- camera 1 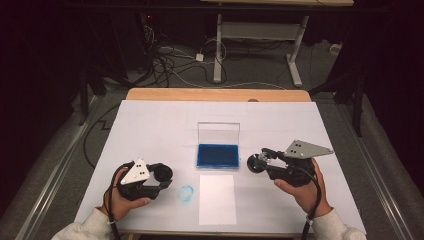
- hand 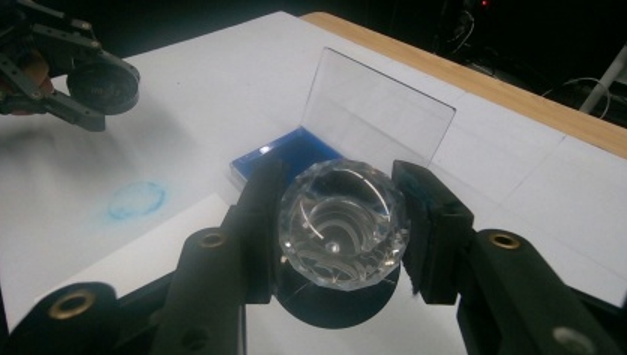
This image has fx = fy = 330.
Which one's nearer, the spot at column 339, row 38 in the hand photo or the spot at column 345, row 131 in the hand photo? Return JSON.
{"result": "spot at column 345, row 131 in the hand photo"}
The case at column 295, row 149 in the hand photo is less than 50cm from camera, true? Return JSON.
{"result": true}
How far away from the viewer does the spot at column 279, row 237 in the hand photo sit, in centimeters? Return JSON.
{"result_cm": 8.8}
